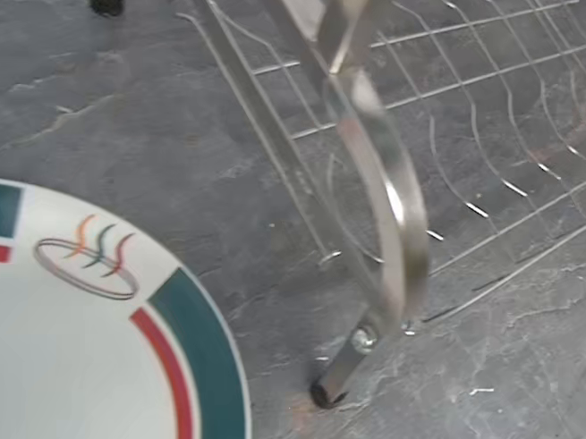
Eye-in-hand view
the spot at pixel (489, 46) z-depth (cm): 44.8
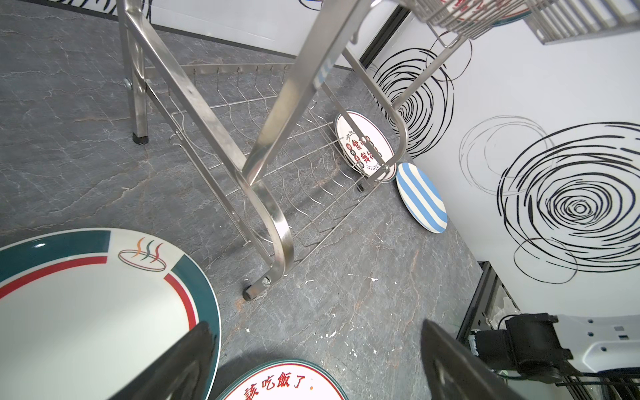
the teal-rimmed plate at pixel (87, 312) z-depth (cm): 19.3
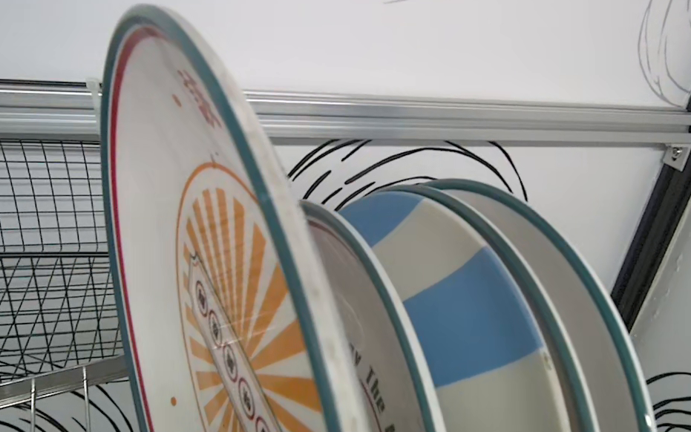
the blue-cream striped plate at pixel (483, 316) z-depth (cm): 15.4
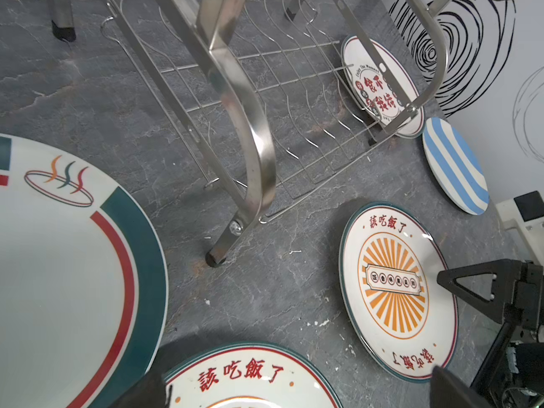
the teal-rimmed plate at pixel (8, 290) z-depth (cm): 18.8
